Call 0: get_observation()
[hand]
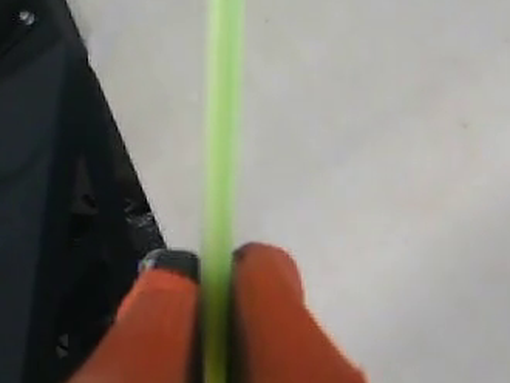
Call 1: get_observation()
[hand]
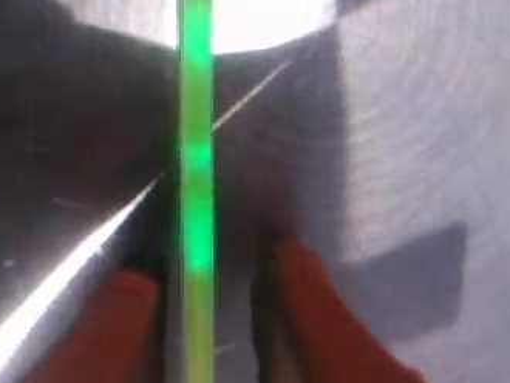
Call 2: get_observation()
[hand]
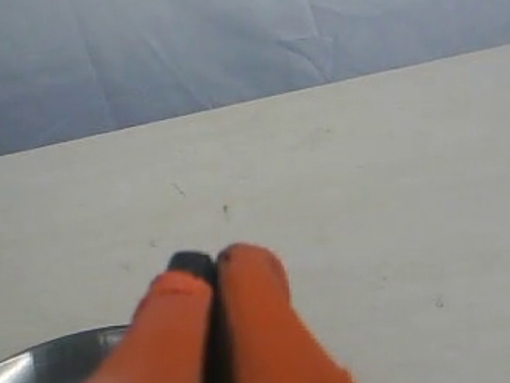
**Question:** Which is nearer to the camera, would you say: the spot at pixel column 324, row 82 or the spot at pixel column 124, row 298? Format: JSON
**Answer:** {"answer": "spot at pixel column 124, row 298"}

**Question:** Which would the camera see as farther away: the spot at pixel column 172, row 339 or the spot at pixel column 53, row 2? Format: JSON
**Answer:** {"answer": "spot at pixel column 53, row 2"}

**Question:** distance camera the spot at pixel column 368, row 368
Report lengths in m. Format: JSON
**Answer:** {"answer_m": 0.399}

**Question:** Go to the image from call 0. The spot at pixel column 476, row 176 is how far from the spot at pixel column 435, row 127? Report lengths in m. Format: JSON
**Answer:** {"answer_m": 0.027}

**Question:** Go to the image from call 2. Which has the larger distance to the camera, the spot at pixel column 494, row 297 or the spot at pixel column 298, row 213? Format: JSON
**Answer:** {"answer": "spot at pixel column 298, row 213"}

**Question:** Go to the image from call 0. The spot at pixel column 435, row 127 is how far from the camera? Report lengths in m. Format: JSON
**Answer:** {"answer_m": 0.308}

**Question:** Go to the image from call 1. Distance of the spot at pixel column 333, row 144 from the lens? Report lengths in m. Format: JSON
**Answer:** {"answer_m": 0.119}

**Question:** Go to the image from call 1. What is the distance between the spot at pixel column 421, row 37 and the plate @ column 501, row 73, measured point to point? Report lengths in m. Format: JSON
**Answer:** {"answer_m": 0.015}

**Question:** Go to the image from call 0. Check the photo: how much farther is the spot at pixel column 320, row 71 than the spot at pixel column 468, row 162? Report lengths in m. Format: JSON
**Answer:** {"answer_m": 0.047}

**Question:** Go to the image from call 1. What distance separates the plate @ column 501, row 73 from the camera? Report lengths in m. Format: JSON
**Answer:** {"answer_m": 0.120}

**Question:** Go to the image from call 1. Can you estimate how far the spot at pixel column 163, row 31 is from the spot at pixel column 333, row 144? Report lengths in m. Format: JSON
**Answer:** {"answer_m": 0.032}

